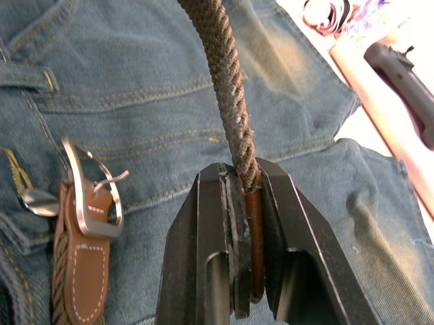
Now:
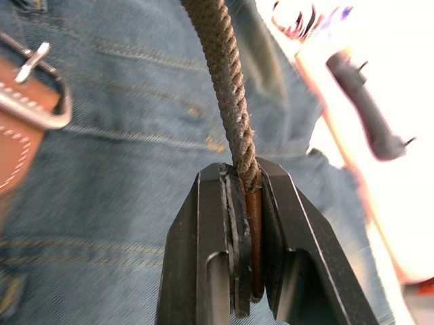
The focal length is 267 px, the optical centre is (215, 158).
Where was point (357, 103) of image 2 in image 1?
[402, 92]
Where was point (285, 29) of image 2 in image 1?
[317, 26]
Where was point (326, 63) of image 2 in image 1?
[364, 55]
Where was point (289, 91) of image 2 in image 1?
[321, 86]
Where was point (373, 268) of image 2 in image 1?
[430, 263]
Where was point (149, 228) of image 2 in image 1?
hidden
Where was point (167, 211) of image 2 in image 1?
hidden
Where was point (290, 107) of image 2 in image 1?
[321, 100]
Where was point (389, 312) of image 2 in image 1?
out of view
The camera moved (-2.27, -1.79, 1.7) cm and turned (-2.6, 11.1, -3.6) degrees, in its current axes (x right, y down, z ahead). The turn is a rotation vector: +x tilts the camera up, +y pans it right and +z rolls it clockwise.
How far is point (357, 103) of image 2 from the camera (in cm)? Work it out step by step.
Same point in image 1: (402, 92)
Lens distortion: too large to triangulate
Depth ≈ 46.4 cm
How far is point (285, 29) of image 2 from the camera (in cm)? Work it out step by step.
Same point in image 1: (317, 26)
Lens distortion: small
With the camera's turn undone = (317, 26) rotated by (2.6, -11.1, 3.6) degrees = (271, 23)
Parallax in x = 271 - 285 = -14 px
Pixels from centre = 271 - 215 = 56 px
Depth = (focal length · move right - pixels from centre · move ahead) / parallax = (267 · (-2.27) - 56 · 1.7) / (-14) = (-606.09 - 95.2) / (-14) = -701.29 / (-14) = 50.1 cm
